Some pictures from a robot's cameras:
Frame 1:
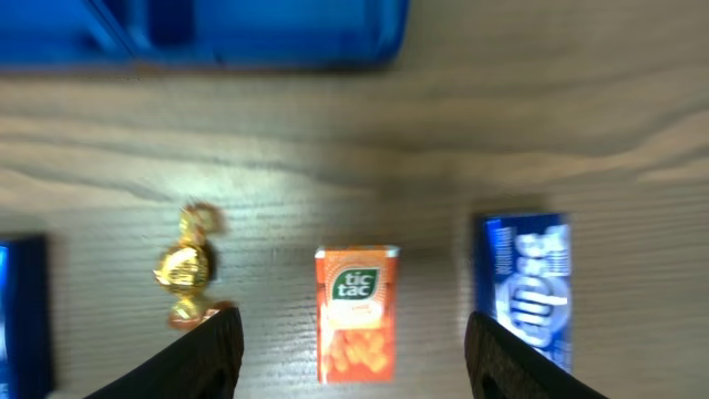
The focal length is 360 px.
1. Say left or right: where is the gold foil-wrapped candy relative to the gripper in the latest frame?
left
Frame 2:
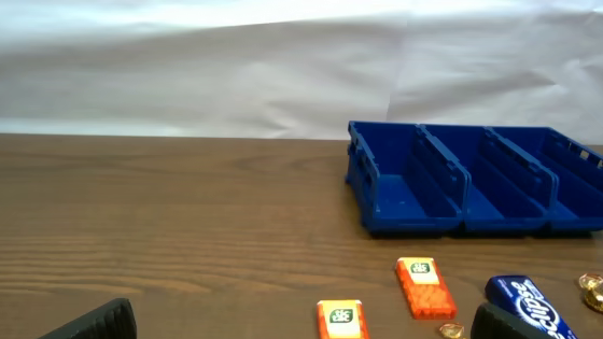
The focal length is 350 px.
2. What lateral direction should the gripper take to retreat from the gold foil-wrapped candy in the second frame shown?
left
